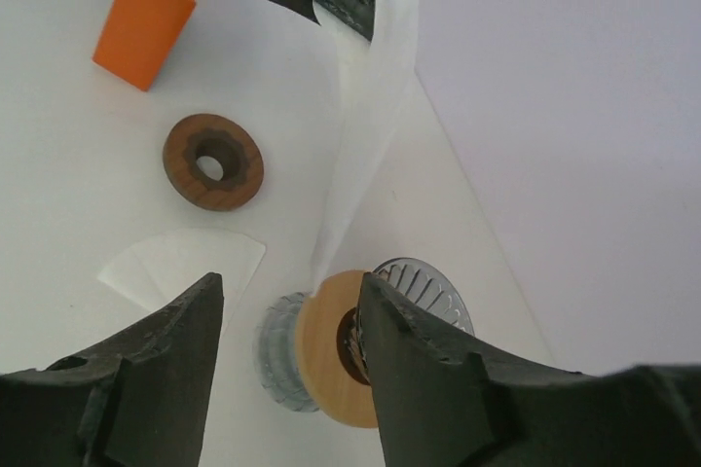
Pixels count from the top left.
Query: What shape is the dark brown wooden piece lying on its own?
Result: a round ring with a hole
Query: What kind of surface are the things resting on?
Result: a plain white surface
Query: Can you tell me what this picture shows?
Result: Two dark gripper fingers reach over a white surface holding a clear ribbed object with a light wooden collar, a brown wooden ring, an orange object and some thin white sheets.
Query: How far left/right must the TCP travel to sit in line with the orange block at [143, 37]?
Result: Left: 5.0 inches
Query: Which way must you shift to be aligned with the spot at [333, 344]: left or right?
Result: Right
